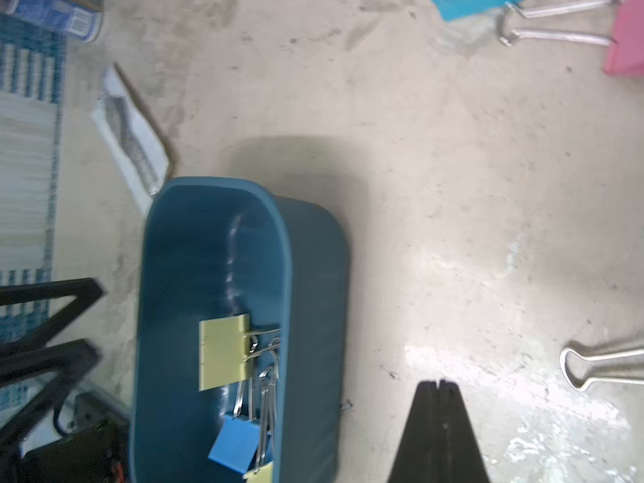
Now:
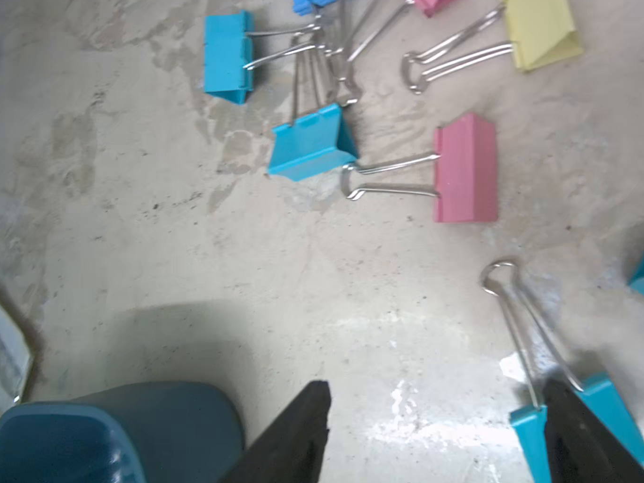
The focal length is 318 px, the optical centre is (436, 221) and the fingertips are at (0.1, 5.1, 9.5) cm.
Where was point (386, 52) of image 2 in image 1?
out of view
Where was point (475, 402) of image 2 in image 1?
[602, 266]
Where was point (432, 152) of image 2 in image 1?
out of view
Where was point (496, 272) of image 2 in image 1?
out of view
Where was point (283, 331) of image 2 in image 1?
[404, 172]
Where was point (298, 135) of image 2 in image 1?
out of view
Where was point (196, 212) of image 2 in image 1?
[333, 48]
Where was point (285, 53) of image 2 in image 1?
out of view
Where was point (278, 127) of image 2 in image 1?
out of view
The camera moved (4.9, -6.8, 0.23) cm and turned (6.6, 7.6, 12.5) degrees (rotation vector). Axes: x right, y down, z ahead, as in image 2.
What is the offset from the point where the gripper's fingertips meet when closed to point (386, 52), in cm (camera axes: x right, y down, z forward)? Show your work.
Same point in image 1: out of view, so can't triangulate
Estimated depth ≈ 20.3 cm
Right of the camera ≈ -3.2 cm
Down from the camera ≈ -10.1 cm
From the fingertips = (right, down, depth) − fingertips = (-3.2, -10.1, 20.3) − (0.1, 5.1, 9.5) = (-3.3, -15.2, 10.8) cm
Would closing now pinch that exact spot? no
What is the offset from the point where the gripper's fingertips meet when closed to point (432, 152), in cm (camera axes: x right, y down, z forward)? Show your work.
Same point in image 1: out of view, so can't triangulate
Estimated depth ≈ 18.9 cm
Right of the camera ≈ -0.2 cm
Down from the camera ≈ -3.8 cm
From the fingertips = (right, down, depth) − fingertips = (-0.2, -3.8, 18.9) − (0.1, 5.1, 9.5) = (-0.3, -8.9, 9.4) cm
Would closing now pinch that exact spot? no
